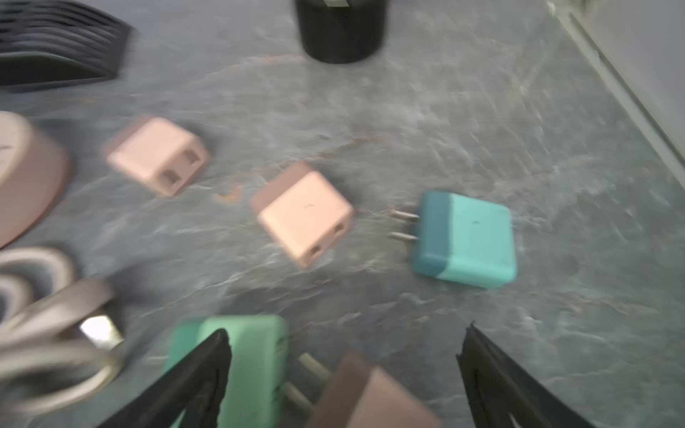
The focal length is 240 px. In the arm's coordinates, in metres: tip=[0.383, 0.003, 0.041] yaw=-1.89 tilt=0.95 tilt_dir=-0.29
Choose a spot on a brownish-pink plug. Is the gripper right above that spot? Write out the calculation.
Brownish-pink plug: pixel (370, 396)
Spot straight below the gripper: (346, 346)
Gap right in the picture ≈ 0.011 m
Gap up in the picture ≈ -0.016 m
Picture right, in the arm's axes = (cos(yaw), sin(yaw)) = (cos(-1.89), sin(-1.89)) = (-0.314, -0.949)
Picture up, in the arm's axes = (-sin(yaw), cos(yaw)) = (0.949, -0.314)
Move = gap right × picture right + gap up × picture up = 0.011 × (-0.314, -0.949) + (-0.016) × (0.949, -0.314) = (-0.019, -0.005) m
Target = tip + move = (0.383, 0.003) + (-0.019, -0.005) = (0.364, -0.002) m
Distance to move = √((-0.019)² + (-0.005)²) = 0.01965 m
Lined up (within 0.02 m)? 0.01965 < 0.02, so yes
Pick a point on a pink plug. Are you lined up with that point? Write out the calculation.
Pink plug: pixel (305, 215)
Spot straight below the gripper: (346, 346)
Gap right in the picture ≈ -0.022 m
Gap up in the picture ≈ 0.060 m
Picture right, in the arm's axes = (cos(yaw), sin(yaw)) = (cos(-1.89), sin(-1.89)) = (-0.314, -0.949)
Picture up, in the arm's axes = (-sin(yaw), cos(yaw)) = (0.949, -0.314)
Move = gap right × picture right + gap up × picture up = -0.022 × (-0.314, -0.949) + 0.060 × (0.949, -0.314) = (0.064, 0.002) m
Target = tip + move = (0.383, 0.003) + (0.064, 0.002) = (0.447, 0.005) m
Distance to move = √(0.064² + 0.002²) = 0.064 m
Lined up (within 0.02 m)? 0.064 ≥ 0.02, so no
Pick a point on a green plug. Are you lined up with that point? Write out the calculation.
Green plug: pixel (252, 366)
Spot straight below the gripper: (346, 346)
Gap right in the picture ≈ -0.040 m
Gap up in the picture ≈ -0.008 m
Picture right, in the arm's axes = (cos(yaw), sin(yaw)) = (cos(-1.89), sin(-1.89)) = (-0.314, -0.949)
Picture up, in the arm's axes = (-sin(yaw), cos(yaw)) = (0.949, -0.314)
Move = gap right × picture right + gap up × picture up = -0.040 × (-0.314, -0.949) + (-0.008) × (0.949, -0.314) = (0.005, 0.040) m
Target = tip + move = (0.383, 0.003) + (0.005, 0.040) = (0.388, 0.043) m
Distance to move = √(0.005² + 0.040²) = 0.040 m
Lined up (within 0.02 m)? 0.040 ≥ 0.02, so no
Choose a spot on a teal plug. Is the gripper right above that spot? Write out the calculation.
Teal plug: pixel (467, 241)
Spot straight below the gripper: (346, 346)
Gap right in the picture ≈ 0.065 m
Gap up in the picture ≈ 0.046 m
Picture right, in the arm's axes = (cos(yaw), sin(yaw)) = (cos(-1.89), sin(-1.89)) = (-0.314, -0.949)
Picture up, in the arm's axes = (-sin(yaw), cos(yaw)) = (0.949, -0.314)
Move = gap right × picture right + gap up × picture up = 0.065 × (-0.314, -0.949) + 0.046 × (0.949, -0.314) = (0.023, -0.076) m
Target = tip + move = (0.383, 0.003) + (0.023, -0.076) = (0.406, -0.073) m
Distance to move = √(0.023² + (-0.076)²) = 0.079 m
Lined up (within 0.02 m)? 0.079 ≥ 0.02, so no
